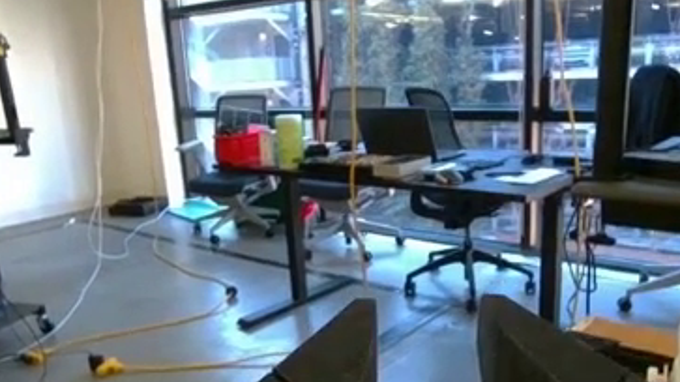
Prompt: Now find how far the spot at pixel 628,60 is from the spot at pixel 83,334. In meters, please.
Response: 2.85 metres

Prompt: Depth-wise, which is further back, the spot at pixel 555,300 or the spot at pixel 83,257?
Response: the spot at pixel 83,257

Prompt: What distance is the spot at pixel 628,60 from the camera at? In meters, please.
Response: 0.91 metres

Prompt: What's the range from the camera to the spot at pixel 242,311? In meters, please.
Response: 3.19 metres

Prompt: What's the distance from my viewpoint to the spot at pixel 476,264? In meters, please.
Response: 3.49 metres

Prompt: Compute the depth of the spot at pixel 280,319 in camera coordinates. In meters, please.
Response: 3.05 metres

